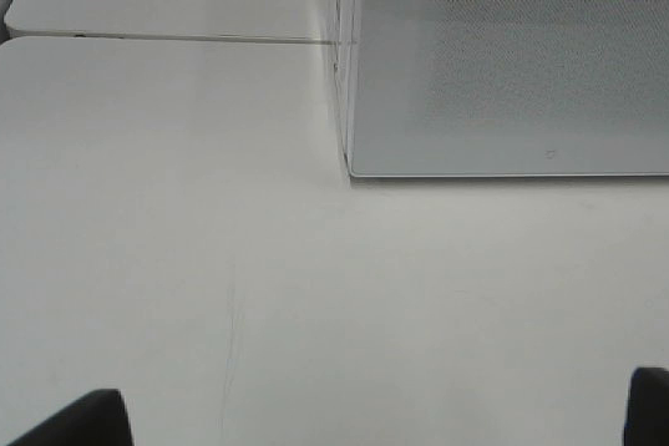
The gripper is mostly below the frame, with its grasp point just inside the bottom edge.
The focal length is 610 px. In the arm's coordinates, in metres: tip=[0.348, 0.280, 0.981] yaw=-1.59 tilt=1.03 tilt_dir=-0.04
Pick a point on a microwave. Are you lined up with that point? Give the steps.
Microwave: pixel (455, 87)
Where the gripper would land, going straight down: below the picture
Offset right in the picture ≈ 0.067 m
Offset up in the picture ≈ 0.355 m
Picture right, in the arm's axes = (cos(yaw), sin(yaw)) = (cos(-1.59), sin(-1.59)) = (-0.019, -1.000)
Picture up, in the arm's axes = (-sin(yaw), cos(yaw)) = (1.000, -0.019)
Move = offset right * picture right + offset up * picture up = 0.067 * (-0.019, -1.000) + 0.355 * (1.000, -0.019) = (0.354, -0.074) m
Goal = tip + move = (0.348, 0.280) + (0.354, -0.074) = (0.702, 0.206) m
Distance to move = sqrt(0.354^2 + (-0.074)^2) = 0.362 m
Lined up (within 0.02 m)? 0.362 >= 0.02, so no
